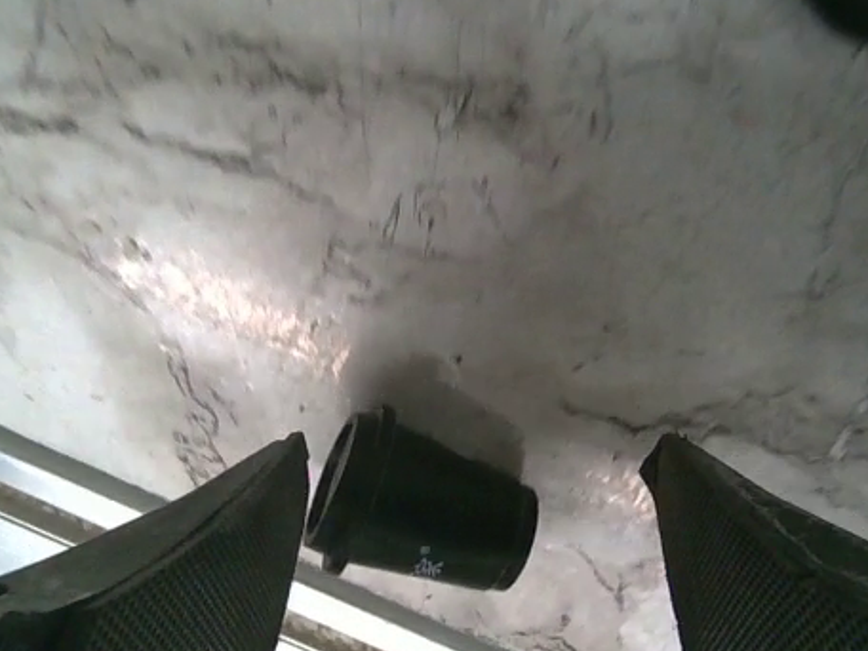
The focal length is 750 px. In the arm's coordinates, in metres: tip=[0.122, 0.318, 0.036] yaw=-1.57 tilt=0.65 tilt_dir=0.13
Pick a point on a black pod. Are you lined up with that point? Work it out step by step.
Black pod: pixel (400, 505)
Where the gripper would land, going straight down: (468, 445)
Error right in the image ≈ -0.011 m
Error up in the image ≈ -0.007 m
Image right, in the arm's axes = (cos(yaw), sin(yaw)) = (cos(-1.57), sin(-1.57)) = (0.001, -1.000)
Image up, in the arm's axes = (-sin(yaw), cos(yaw)) = (1.000, 0.001)
Move = error right · image right + error up · image up = -0.011 · (0.001, -1.000) + (-0.007) · (1.000, 0.001) = (-0.007, 0.011) m
Target = tip + move = (0.122, 0.318) + (-0.007, 0.011) = (0.115, 0.329) m
Length of the move = √((-0.007)² + 0.011²) = 0.013 m
Lined up (within 0.02 m)? 0.013 < 0.02, so yes
